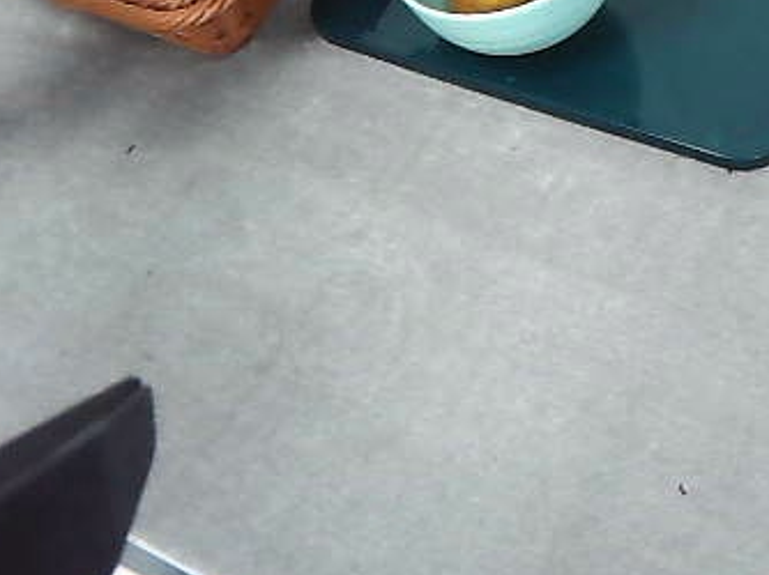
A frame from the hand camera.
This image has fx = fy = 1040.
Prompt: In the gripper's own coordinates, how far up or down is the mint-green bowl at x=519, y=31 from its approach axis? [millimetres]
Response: Move 47 mm down.

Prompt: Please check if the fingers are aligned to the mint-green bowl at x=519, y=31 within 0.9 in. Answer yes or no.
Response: No

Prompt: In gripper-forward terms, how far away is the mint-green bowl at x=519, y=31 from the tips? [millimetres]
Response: About 371 mm, forward only.

